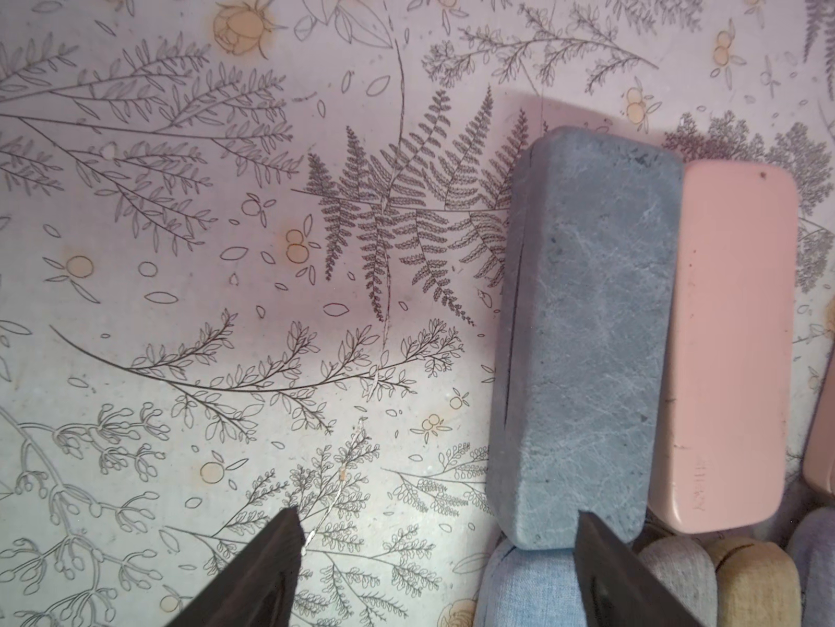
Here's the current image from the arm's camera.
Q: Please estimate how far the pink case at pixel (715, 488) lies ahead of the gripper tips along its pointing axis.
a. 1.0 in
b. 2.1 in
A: b. 2.1 in
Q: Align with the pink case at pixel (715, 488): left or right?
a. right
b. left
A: a. right
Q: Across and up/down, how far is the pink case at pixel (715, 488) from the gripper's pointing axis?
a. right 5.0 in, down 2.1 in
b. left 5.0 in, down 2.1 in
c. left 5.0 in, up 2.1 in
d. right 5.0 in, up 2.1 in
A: a. right 5.0 in, down 2.1 in
